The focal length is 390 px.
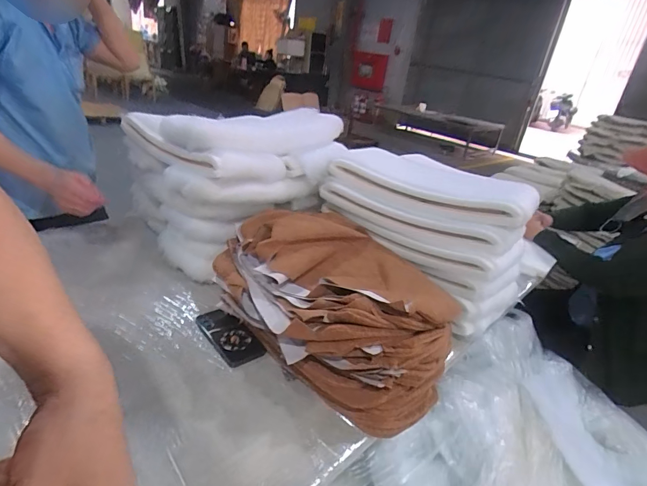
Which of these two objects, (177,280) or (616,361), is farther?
(616,361)

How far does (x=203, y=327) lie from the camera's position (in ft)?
2.665

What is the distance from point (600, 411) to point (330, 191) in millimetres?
988

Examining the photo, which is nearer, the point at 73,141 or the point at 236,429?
the point at 236,429

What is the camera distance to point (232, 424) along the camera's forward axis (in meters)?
0.630

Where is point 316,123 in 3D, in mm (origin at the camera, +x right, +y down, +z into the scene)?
(-20, -336, 1091)

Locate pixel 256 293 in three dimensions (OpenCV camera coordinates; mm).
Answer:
(-125, 93, 717)

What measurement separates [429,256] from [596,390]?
0.751 metres

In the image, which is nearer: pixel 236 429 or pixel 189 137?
pixel 236 429

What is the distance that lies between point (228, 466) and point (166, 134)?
0.745m

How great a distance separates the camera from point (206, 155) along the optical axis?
0.863 m

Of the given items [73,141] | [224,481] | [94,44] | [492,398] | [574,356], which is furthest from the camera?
[574,356]

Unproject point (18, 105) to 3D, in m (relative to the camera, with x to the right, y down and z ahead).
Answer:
(-0.749, -0.337, 0.952)

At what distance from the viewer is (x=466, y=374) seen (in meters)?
0.960

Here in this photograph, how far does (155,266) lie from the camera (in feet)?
3.220

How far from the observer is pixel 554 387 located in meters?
1.112

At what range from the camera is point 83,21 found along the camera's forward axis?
112.9 centimetres

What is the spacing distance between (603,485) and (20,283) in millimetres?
1216

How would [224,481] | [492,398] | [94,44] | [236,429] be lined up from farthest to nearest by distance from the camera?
[94,44] → [492,398] → [236,429] → [224,481]

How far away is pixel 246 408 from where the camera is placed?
65.7 cm

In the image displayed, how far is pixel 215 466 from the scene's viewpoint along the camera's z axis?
558mm

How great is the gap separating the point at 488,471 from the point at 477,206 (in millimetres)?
544

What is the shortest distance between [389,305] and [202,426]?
35.0 cm
